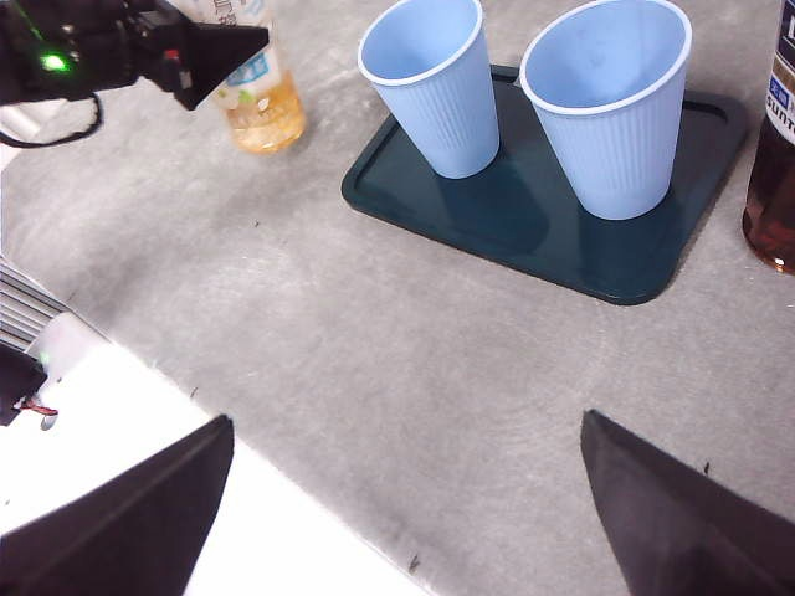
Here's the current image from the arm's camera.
- aim check on the tray at pixel (498, 211), tolerance 0.04m
- No.
- Suppose you drive the end effector forward by 0.7m. Would you still come up short of the tray at pixel (498, 211)?
- No.
